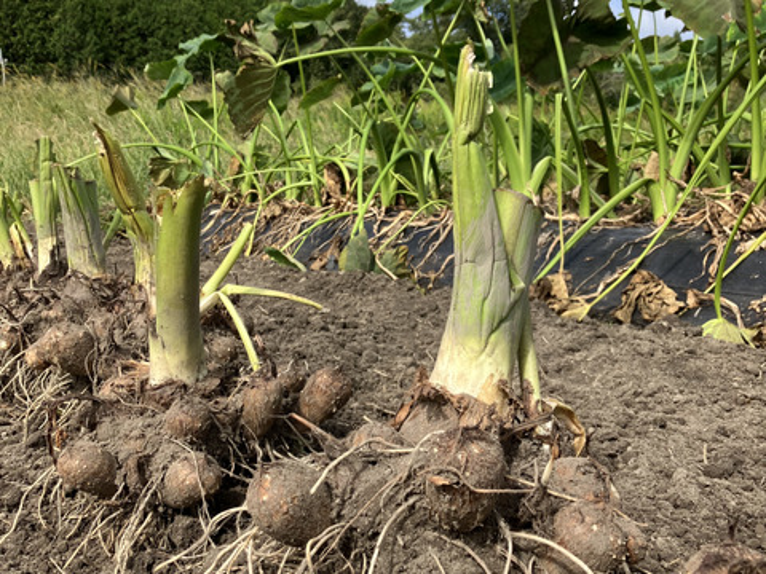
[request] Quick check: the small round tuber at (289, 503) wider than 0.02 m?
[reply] Yes
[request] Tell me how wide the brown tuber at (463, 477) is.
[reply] Roughly 0.048 m
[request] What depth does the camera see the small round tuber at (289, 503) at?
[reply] Roughly 0.697 m
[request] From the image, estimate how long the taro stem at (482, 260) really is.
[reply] Roughly 0.249 m
